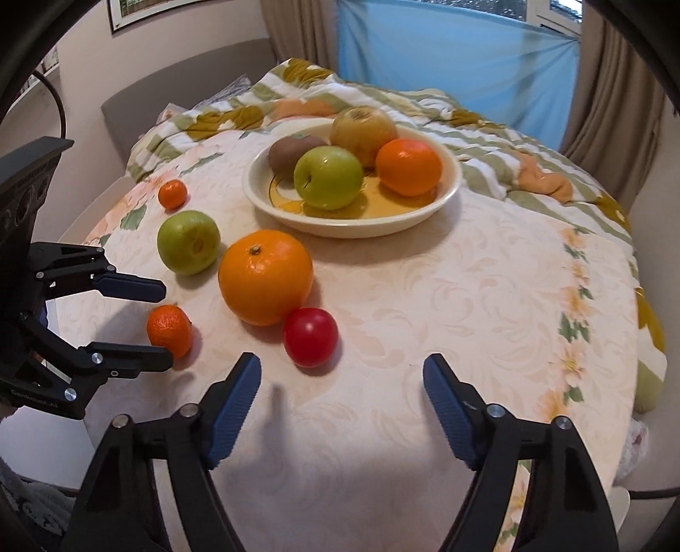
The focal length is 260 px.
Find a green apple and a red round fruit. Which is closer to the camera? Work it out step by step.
Green apple: pixel (329, 175), depth ≈ 17.5 cm
Red round fruit: pixel (310, 330), depth ≈ 13.3 cm
Compare the depths: 13.3 < 17.5
Closer: red round fruit
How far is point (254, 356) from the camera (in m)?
0.112
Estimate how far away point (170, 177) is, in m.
0.309
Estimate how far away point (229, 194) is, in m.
0.253
